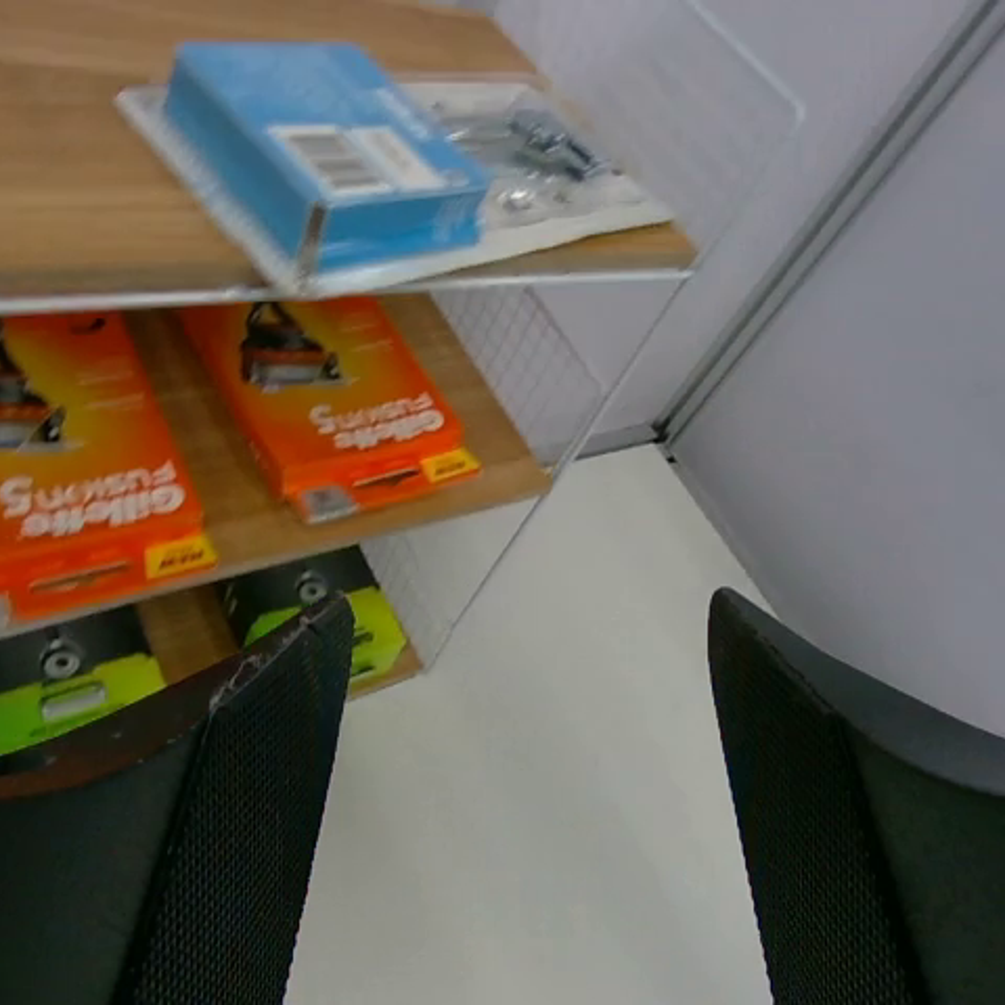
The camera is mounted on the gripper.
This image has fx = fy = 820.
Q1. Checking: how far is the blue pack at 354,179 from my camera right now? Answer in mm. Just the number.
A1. 238

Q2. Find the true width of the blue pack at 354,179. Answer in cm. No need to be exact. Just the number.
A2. 9

